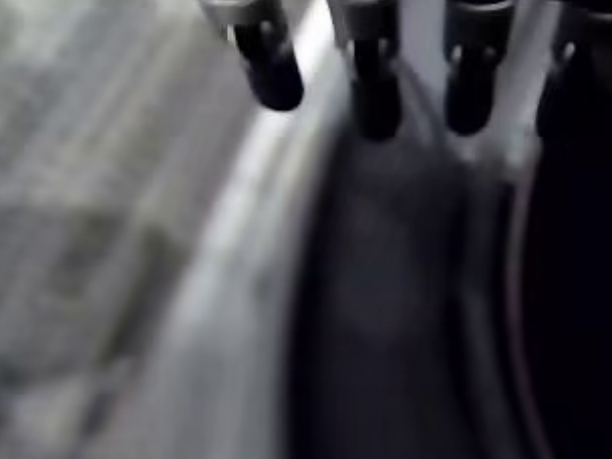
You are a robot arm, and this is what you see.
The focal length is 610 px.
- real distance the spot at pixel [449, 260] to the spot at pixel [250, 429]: 3.0 in.
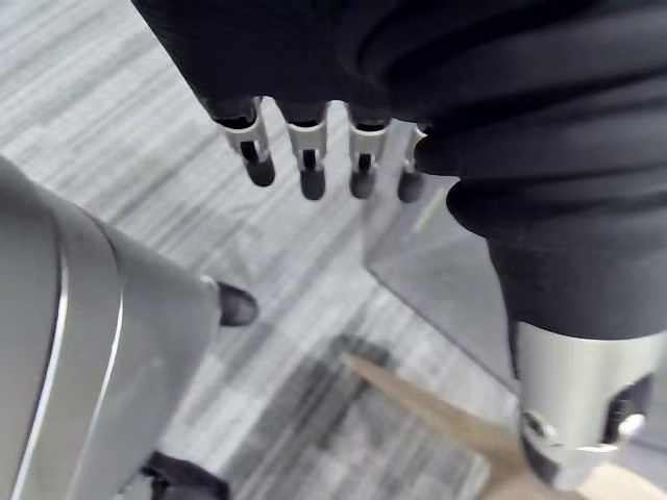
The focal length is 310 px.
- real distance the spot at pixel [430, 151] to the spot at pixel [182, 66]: 3.1 in.
